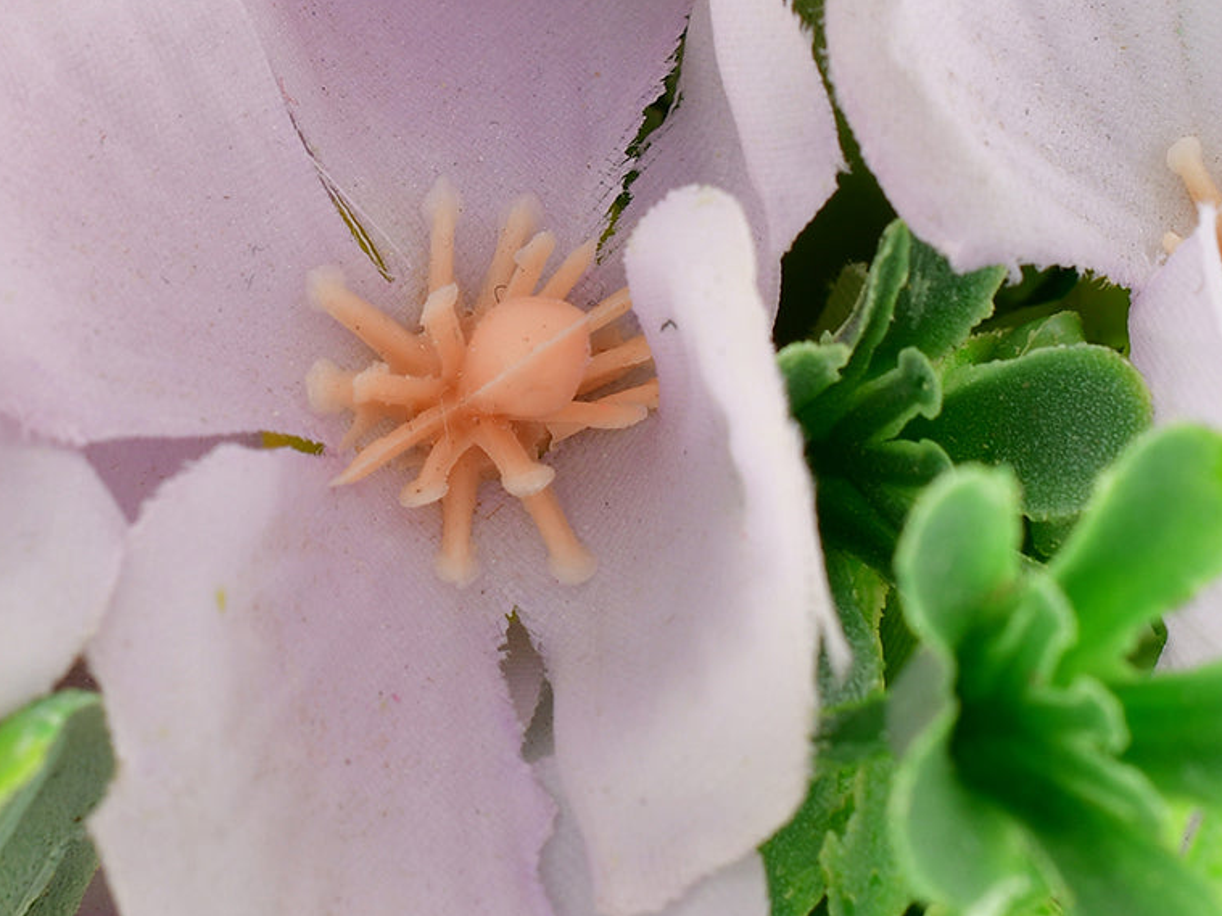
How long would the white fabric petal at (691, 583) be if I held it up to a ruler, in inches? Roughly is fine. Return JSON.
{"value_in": 1}
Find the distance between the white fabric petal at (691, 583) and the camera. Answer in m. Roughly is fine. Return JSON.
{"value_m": 0.12}
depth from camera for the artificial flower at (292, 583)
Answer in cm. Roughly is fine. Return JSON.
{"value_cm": 13}
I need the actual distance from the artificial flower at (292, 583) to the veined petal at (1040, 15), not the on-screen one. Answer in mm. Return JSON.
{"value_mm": 37}
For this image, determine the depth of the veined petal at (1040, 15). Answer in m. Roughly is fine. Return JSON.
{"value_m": 0.13}
